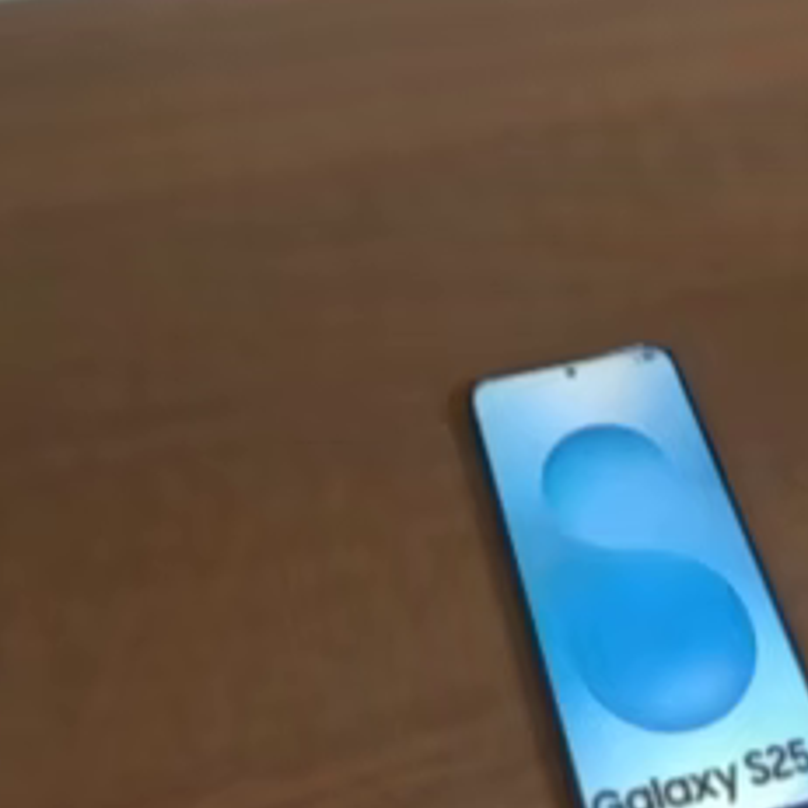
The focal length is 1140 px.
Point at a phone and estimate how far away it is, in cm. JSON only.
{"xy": [701, 746], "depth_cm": 31.9}
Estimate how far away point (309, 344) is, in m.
0.416
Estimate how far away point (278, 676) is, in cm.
33.6
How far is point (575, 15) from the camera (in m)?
0.545
